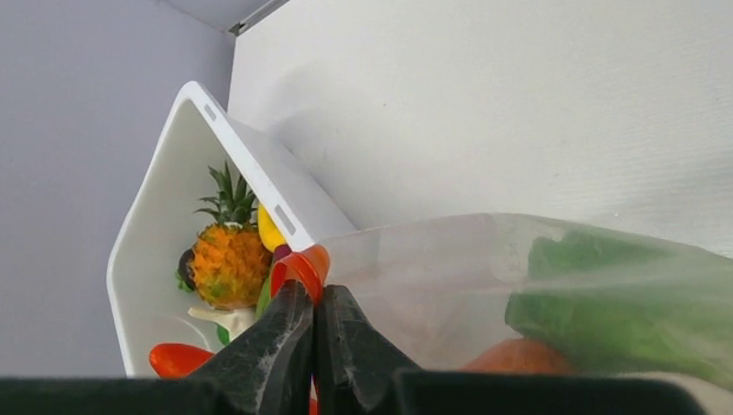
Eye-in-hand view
**Estimate depth: the zip-top bag at x=442, y=265. (in centimetres)**
around 38.2 centimeters

**Estimate depth: the spot at x=462, y=270. (in centimetres)**
around 37.9 centimeters

**Estimate depth: the spot at x=214, y=359. (in centimetres)**
around 8.8 centimeters

**Estimate depth: the spot at x=534, y=171. (in centimetres)**
around 42.9 centimeters

